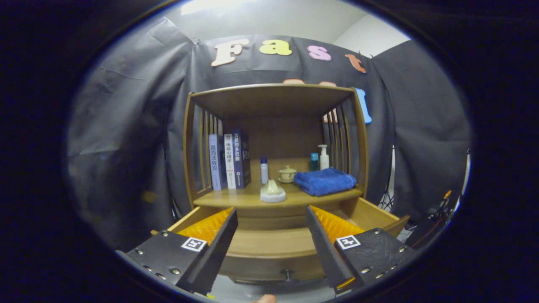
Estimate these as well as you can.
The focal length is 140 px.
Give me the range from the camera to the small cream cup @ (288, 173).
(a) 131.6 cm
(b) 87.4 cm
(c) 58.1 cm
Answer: c
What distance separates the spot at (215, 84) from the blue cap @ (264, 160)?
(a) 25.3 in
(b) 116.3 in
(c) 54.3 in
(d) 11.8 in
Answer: a
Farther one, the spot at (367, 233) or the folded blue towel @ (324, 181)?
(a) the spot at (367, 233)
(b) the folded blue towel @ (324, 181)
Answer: b
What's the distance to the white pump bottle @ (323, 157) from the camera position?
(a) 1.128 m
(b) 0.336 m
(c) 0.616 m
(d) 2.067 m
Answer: c
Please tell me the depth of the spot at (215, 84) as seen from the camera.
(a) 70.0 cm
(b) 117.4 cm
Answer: a
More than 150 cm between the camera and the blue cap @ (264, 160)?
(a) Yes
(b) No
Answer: b
